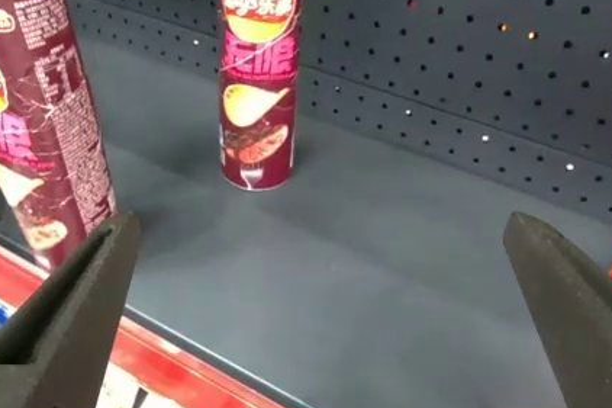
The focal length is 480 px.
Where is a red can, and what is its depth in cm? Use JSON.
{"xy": [261, 3], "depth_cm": 30.2}
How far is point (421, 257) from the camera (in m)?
0.383
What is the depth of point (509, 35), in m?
0.375
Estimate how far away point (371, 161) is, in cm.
46.5
